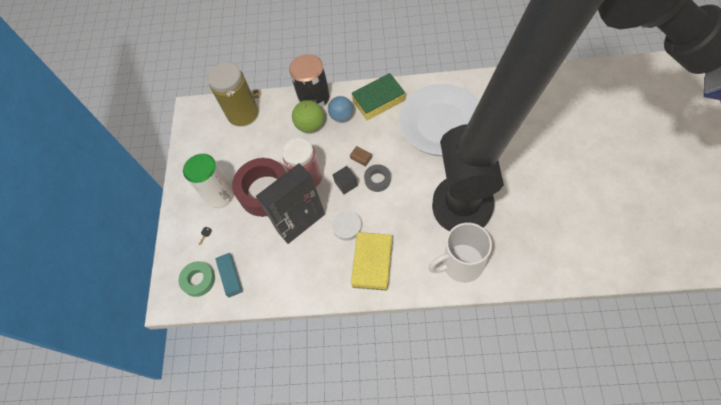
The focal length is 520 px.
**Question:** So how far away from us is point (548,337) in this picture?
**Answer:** 152.0 cm

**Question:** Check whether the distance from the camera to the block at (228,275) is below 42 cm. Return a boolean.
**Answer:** false

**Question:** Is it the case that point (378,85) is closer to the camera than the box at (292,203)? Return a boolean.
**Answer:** false

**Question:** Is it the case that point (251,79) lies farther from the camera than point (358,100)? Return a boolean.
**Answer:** true

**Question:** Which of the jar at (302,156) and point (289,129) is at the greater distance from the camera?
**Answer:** point (289,129)

